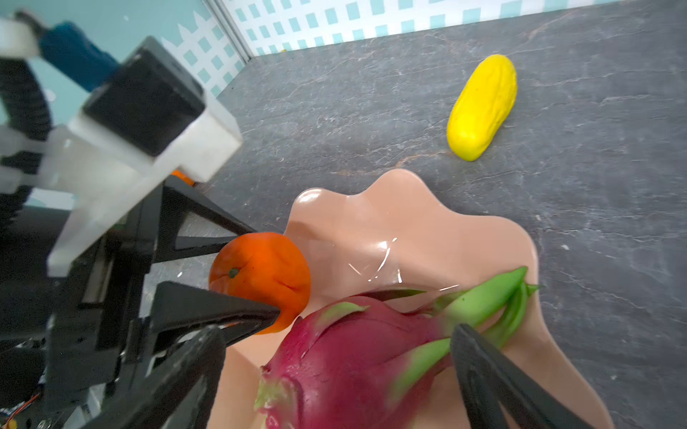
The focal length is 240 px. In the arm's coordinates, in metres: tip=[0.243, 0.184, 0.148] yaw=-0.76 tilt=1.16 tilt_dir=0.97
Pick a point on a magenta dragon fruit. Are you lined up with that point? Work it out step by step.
Magenta dragon fruit: at (353, 353)
Where the gripper would land, going straight down: (370, 360)
Error right in the image ≈ -0.009 m
Error up in the image ≈ 0.004 m
Image right, in the arm's axes = (cos(yaw), sin(yaw)) = (cos(-0.76), sin(-0.76)) = (0.725, -0.689)
Image up, in the arm's axes = (-sin(yaw), cos(yaw)) = (0.689, 0.725)
Move = error right * image right + error up * image up = -0.009 * (0.725, -0.689) + 0.004 * (0.689, 0.725) = (-0.004, 0.009) m
Goal = tip + move = (0.243, 0.184) + (-0.004, 0.009) = (0.239, 0.193) m
Length of the move = sqrt((-0.004)^2 + 0.009^2) = 0.010 m
Lined up (within 0.02 m)? 0.010 < 0.02, so yes
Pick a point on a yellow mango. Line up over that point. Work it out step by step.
Yellow mango: at (481, 107)
Where the gripper would land, going straight down: (370, 360)
Error right in the image ≈ 0.133 m
Error up in the image ≈ 0.211 m
Image right, in the arm's axes = (cos(yaw), sin(yaw)) = (cos(-0.76), sin(-0.76)) = (0.725, -0.689)
Image up, in the arm's axes = (-sin(yaw), cos(yaw)) = (0.689, 0.725)
Move = error right * image right + error up * image up = 0.133 * (0.725, -0.689) + 0.211 * (0.689, 0.725) = (0.242, 0.061) m
Goal = tip + move = (0.243, 0.184) + (0.242, 0.061) = (0.485, 0.245) m
Length of the move = sqrt(0.242^2 + 0.061^2) = 0.250 m
Already lined up (within 0.02 m)? 0.250 >= 0.02, so no
